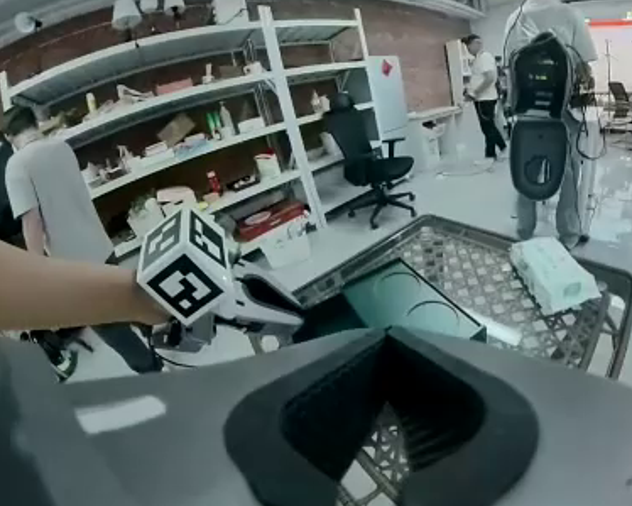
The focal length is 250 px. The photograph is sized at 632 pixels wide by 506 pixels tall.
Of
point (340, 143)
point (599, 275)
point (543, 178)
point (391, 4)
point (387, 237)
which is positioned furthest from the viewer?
point (391, 4)

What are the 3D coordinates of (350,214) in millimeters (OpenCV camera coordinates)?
(333, -378, 2493)

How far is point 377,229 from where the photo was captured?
2146 mm

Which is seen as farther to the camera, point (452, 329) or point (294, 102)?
point (294, 102)

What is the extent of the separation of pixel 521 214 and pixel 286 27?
237.9 cm

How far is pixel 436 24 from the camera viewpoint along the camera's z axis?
9.462ft

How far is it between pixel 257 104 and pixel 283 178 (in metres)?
0.88

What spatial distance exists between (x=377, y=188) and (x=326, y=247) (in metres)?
0.73

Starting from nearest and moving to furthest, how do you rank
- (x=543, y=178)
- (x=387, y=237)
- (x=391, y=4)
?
(x=387, y=237), (x=543, y=178), (x=391, y=4)

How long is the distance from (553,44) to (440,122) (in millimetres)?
2851

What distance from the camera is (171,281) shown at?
25.8cm

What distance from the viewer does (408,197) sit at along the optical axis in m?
2.44

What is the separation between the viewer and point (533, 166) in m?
0.95

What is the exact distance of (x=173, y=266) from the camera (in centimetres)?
25.1

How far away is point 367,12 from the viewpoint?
2383 mm

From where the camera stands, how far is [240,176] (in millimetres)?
2477

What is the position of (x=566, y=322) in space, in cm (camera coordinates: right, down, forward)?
(42.0, 14.8, 31.2)

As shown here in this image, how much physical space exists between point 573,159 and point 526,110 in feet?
1.24

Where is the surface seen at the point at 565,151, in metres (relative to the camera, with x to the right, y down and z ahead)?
(1.161, -0.445, 0.767)

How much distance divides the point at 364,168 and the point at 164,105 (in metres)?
1.69

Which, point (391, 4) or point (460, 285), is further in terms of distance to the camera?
point (391, 4)

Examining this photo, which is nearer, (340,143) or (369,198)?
(340,143)

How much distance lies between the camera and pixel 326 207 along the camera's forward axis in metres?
2.50
